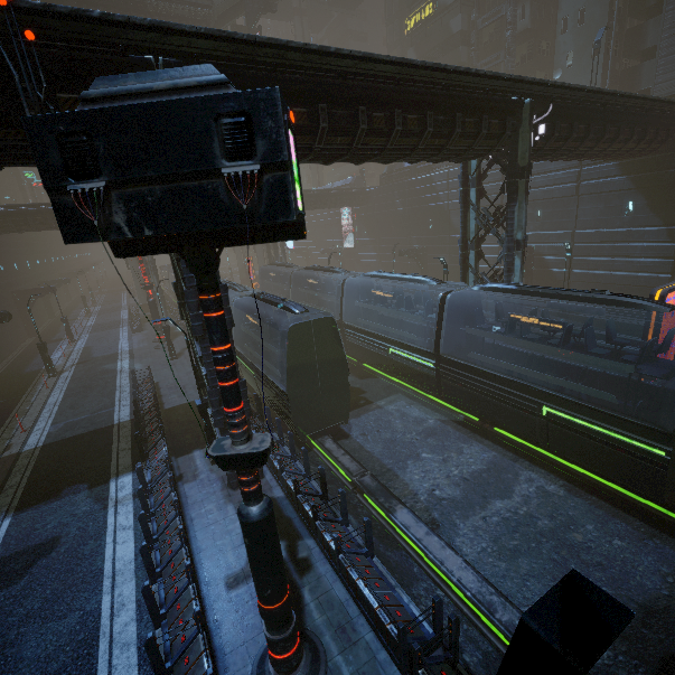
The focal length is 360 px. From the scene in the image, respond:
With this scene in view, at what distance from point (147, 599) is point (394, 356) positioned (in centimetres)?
1393

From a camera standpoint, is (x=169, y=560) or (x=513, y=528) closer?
(x=169, y=560)

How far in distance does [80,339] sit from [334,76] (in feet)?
118

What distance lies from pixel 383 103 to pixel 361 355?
13651 mm

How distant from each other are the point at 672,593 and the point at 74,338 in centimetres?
4220

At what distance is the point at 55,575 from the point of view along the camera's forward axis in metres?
9.30

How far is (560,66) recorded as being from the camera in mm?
35453

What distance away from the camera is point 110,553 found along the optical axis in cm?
982

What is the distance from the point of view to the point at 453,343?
15692 millimetres

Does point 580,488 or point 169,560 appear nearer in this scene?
point 169,560

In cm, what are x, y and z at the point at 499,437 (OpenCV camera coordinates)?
(673, 414, 1476)

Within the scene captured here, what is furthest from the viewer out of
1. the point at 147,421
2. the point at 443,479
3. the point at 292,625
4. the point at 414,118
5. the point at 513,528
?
the point at 147,421

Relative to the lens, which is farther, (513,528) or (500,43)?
(500,43)

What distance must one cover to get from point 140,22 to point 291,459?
12.1 m

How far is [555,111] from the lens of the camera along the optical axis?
48.5ft

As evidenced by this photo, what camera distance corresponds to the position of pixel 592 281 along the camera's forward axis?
25.6 m

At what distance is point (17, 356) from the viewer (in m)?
31.0

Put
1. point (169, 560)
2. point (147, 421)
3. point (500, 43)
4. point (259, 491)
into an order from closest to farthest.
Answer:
point (259, 491) → point (169, 560) → point (147, 421) → point (500, 43)

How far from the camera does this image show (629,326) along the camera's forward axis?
23.0 m

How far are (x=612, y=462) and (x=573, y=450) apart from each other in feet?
3.68

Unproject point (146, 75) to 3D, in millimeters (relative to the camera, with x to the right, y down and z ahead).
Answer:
(-1958, -2675, 3717)

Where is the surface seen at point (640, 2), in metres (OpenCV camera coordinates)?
(25.57, -28.17, 30.67)

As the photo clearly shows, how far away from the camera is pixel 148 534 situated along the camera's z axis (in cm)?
958
